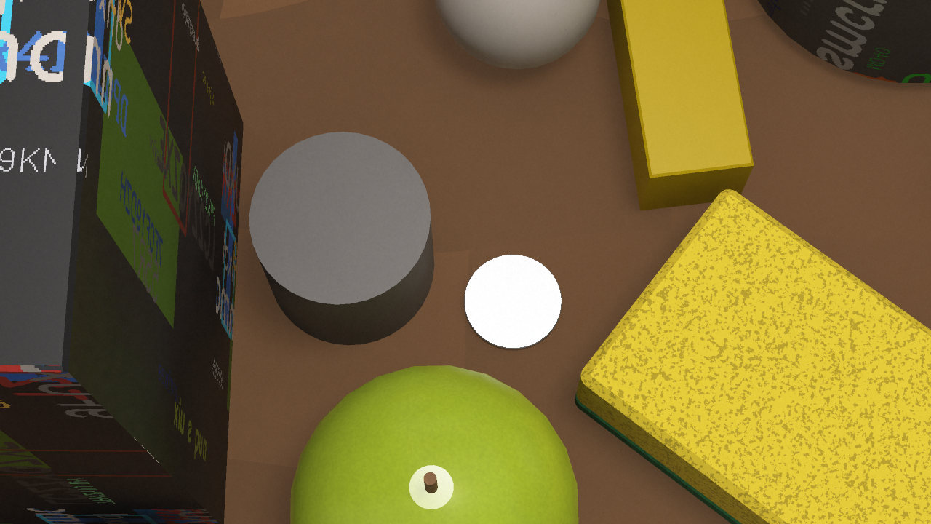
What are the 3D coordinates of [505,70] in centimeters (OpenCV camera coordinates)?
(1.0, -4.7, 42.6)

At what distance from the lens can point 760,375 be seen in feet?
1.233

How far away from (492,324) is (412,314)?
0.019 meters

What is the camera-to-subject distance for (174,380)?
0.329 m

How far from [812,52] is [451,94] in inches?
3.45

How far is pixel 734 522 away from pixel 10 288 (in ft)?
0.649

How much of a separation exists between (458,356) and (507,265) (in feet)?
0.080

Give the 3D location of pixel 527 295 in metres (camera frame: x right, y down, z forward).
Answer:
(0.015, 0.008, 0.408)

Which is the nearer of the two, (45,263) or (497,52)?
(45,263)

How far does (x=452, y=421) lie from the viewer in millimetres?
347

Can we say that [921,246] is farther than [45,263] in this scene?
Yes

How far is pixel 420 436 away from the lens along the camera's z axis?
0.345 meters

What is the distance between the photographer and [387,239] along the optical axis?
0.376m

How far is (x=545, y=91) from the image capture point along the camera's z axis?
1.393ft

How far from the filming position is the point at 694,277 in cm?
38.2

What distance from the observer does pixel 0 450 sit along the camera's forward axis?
30.3cm

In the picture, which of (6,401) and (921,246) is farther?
(921,246)
